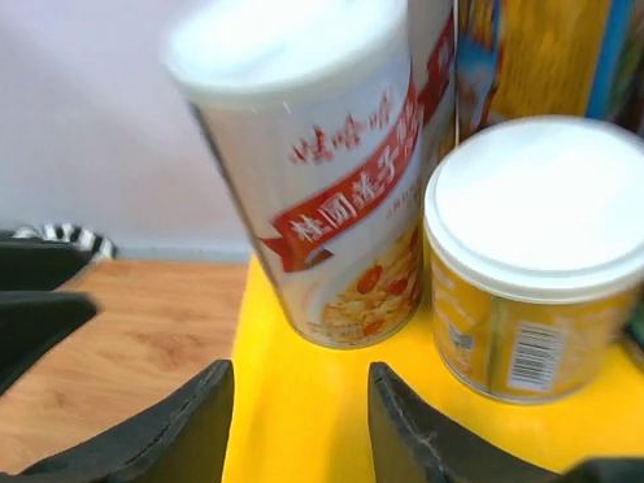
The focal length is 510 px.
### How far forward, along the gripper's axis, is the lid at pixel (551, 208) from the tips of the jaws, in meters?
About 0.026 metres.

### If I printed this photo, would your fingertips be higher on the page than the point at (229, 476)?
Yes.

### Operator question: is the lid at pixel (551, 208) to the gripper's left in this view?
no

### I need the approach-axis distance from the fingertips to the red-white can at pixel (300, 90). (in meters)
The red-white can at pixel (300, 90): 0.033 metres.

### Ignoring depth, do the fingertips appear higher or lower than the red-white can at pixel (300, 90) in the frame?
In the frame, the fingertips appear lower than the red-white can at pixel (300, 90).

